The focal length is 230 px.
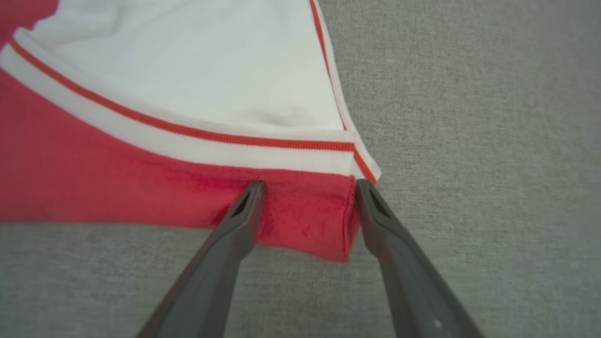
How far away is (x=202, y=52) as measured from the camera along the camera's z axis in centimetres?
11.4

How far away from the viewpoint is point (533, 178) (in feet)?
0.378

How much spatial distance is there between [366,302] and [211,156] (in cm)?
9.0

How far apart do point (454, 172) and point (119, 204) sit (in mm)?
152

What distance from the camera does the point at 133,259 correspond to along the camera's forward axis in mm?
91

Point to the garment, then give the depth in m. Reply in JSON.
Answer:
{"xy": [93, 178], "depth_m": 0.096}

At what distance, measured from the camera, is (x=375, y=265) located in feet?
0.321

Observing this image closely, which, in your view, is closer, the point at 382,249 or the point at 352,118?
the point at 382,249

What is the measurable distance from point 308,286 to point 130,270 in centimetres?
7.2

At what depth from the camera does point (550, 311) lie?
9.9 cm

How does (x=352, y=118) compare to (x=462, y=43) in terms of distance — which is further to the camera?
(x=462, y=43)

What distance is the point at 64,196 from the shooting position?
0.306ft

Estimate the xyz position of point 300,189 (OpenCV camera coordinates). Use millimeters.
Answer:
(0, 9, 102)

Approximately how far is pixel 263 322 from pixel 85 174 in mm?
97

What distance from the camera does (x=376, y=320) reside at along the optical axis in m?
0.093

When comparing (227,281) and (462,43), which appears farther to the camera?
(462,43)

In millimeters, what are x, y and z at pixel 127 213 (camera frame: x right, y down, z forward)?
(-72, 19, 95)

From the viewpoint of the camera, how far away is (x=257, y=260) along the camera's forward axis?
0.312 feet
